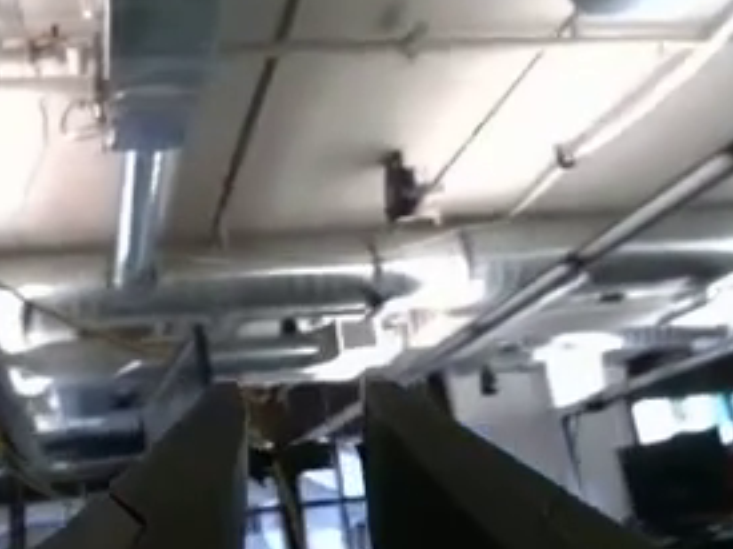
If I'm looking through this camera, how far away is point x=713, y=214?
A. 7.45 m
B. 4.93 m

B

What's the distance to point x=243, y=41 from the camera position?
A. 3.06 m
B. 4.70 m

A

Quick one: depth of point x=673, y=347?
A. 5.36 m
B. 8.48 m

A

